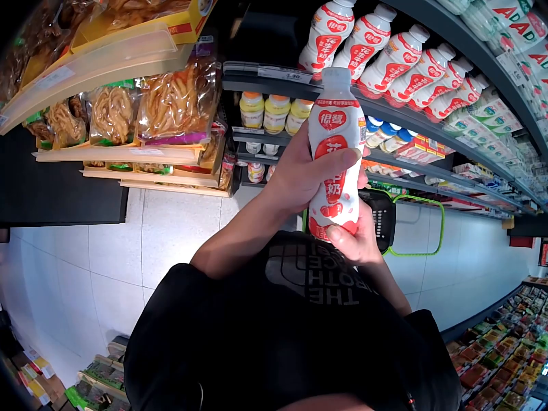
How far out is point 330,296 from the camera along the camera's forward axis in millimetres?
252

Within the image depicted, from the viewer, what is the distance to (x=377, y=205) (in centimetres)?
117.5

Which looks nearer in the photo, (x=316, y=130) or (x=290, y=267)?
(x=316, y=130)

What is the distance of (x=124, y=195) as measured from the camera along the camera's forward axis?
3.802 ft

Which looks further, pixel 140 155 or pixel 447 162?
pixel 447 162

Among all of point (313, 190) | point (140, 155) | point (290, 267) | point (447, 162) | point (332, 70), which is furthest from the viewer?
point (447, 162)

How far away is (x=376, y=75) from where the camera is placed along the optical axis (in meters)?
0.309

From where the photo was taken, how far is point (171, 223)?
4.154ft

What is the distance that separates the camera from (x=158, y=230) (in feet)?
4.012

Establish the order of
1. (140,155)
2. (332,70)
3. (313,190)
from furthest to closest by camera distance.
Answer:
(140,155) → (313,190) → (332,70)

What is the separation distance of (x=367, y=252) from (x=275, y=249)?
14.8 cm

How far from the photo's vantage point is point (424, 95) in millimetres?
325

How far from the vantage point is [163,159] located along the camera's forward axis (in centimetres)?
46.5

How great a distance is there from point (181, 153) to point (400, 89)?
50.4 cm

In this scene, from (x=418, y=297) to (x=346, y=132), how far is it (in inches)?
74.38

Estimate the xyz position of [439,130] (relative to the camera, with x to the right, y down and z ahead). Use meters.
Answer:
(0.430, -0.203, 0.400)

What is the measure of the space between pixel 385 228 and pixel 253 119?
94.3cm

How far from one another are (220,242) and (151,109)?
1.085 feet

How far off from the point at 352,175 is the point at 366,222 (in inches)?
3.27

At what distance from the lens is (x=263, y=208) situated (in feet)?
0.868

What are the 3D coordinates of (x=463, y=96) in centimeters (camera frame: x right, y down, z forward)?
(39.1, -23.6, 25.7)

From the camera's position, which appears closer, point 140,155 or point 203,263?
point 203,263

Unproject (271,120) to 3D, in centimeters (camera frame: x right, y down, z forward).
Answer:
(-0.9, -23.7, 55.5)
